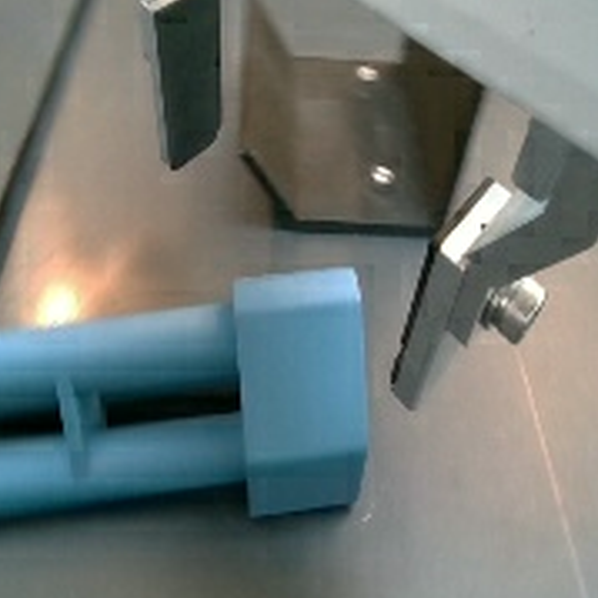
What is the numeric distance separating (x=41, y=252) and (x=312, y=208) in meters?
0.136

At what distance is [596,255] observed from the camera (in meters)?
0.285

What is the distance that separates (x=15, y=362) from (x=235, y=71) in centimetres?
23.2

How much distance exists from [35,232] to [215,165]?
10.0 cm

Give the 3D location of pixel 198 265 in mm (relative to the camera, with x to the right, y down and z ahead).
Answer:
(-49, -12, 255)

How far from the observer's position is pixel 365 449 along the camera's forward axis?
0.172 metres

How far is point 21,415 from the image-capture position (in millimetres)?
202

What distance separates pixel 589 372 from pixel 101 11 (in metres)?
0.353

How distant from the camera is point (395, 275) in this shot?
0.264m

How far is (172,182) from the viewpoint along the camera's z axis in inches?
11.23

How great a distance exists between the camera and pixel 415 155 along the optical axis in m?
0.302

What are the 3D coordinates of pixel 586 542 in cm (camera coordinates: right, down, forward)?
(10.8, 6.9, 19.9)

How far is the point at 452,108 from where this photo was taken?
25.4 cm

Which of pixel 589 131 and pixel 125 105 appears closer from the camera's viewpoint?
pixel 589 131

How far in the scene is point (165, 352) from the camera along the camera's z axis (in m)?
0.167

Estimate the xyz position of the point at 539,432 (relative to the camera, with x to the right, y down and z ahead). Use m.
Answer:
(0.100, 0.042, 0.224)

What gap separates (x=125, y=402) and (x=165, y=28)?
11.4 cm

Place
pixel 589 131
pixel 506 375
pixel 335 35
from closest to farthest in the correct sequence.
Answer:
pixel 589 131 → pixel 506 375 → pixel 335 35

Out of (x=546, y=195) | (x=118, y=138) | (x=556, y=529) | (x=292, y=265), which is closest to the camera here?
(x=546, y=195)

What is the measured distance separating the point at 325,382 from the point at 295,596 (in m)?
0.059

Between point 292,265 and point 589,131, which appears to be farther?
point 292,265

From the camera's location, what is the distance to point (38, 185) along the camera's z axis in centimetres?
27.5
